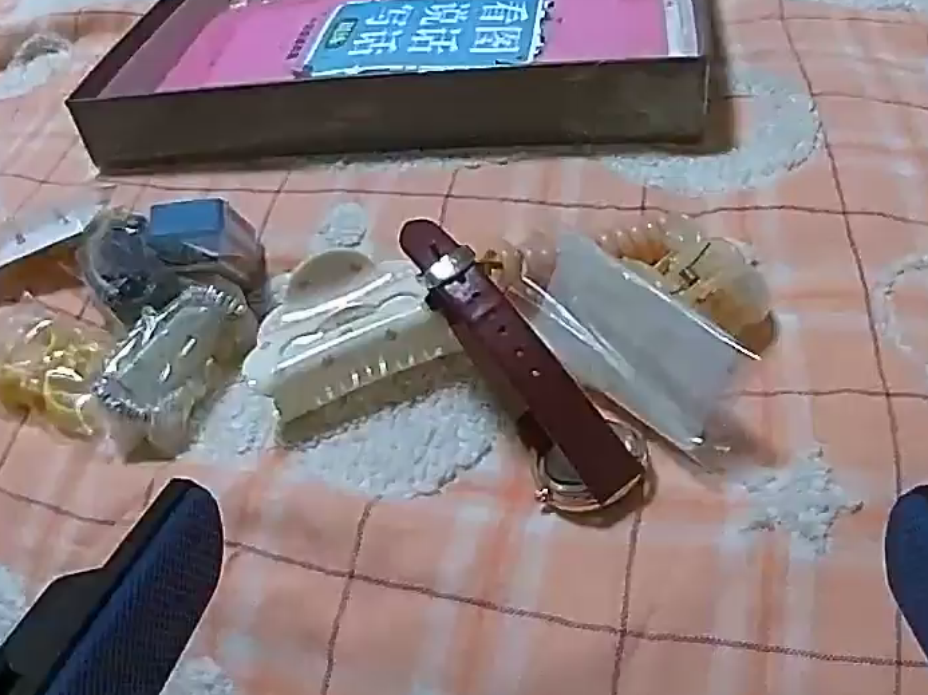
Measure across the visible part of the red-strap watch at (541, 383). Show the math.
Actual size ≈ 9.0 cm
Endpoints: (454, 238), (616, 508)
Apparent size = √((616 - 454)² + (508 - 238)²) = 315 px
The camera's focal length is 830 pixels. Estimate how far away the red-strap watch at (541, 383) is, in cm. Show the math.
Depth = focal length × actual size / apparent size = 830 × 9.0 / 315 = 23.7 cm
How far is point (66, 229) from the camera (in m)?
0.309
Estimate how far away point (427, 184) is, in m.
0.330
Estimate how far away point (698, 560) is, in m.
0.211
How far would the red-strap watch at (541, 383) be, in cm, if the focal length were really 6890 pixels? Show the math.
Depth = focal length × actual size / apparent size = 6890 × 9.0 / 315 = 196.9 cm
